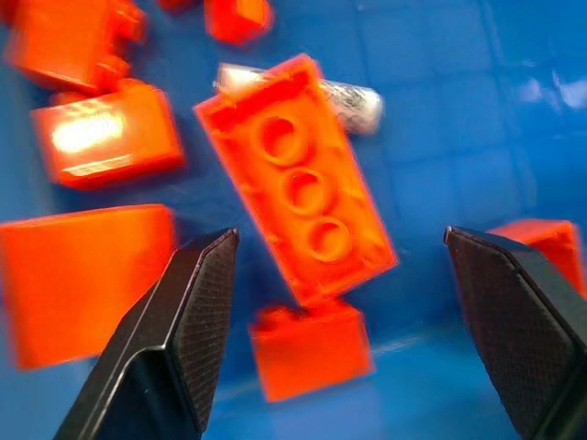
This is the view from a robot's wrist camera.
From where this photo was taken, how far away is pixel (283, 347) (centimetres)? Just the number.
10.6

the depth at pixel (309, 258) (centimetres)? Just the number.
10.3

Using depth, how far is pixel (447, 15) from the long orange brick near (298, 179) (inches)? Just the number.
3.9

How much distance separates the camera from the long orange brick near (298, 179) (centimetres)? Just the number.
10.4

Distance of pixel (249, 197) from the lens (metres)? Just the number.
0.100

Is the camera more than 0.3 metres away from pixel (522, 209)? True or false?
false

